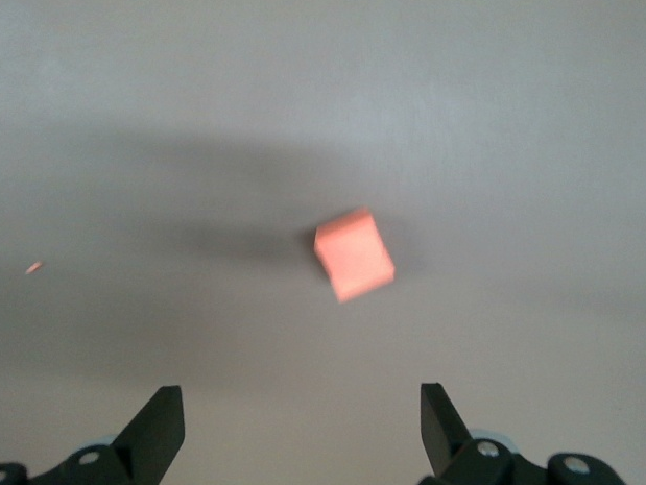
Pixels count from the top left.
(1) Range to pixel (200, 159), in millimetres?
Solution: 415
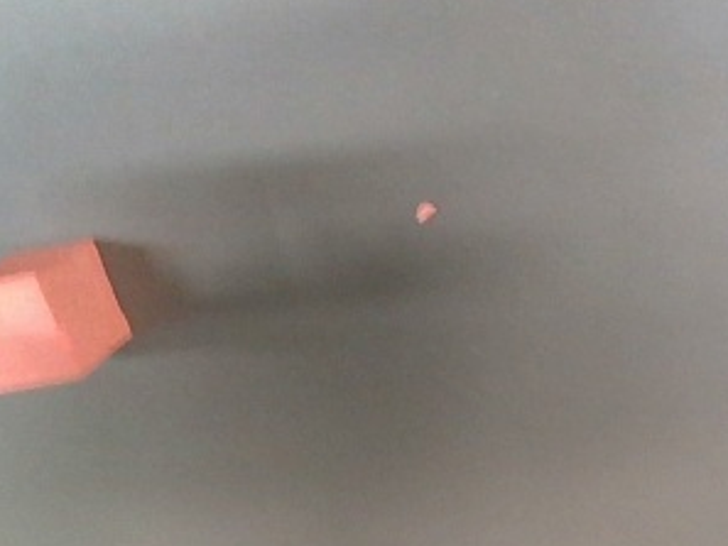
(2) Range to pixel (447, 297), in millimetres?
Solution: 542
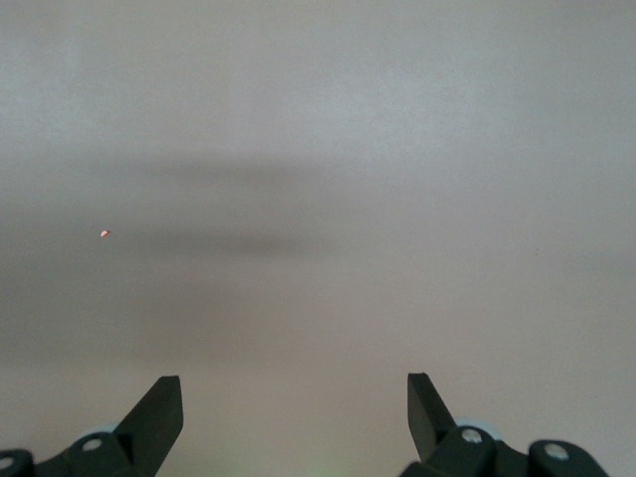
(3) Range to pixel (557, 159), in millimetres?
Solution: 536
